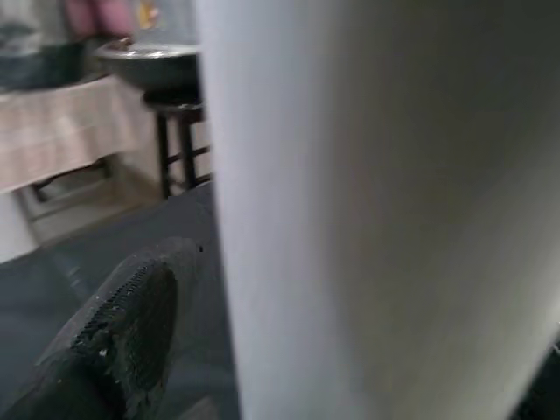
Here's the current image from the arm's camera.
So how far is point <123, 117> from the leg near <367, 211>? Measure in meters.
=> 1.100
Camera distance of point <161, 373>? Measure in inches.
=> 2.7
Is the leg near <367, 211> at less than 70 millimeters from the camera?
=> yes
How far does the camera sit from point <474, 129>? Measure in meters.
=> 0.033
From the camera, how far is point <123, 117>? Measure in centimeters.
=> 100.3
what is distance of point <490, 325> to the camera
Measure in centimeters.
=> 4.2
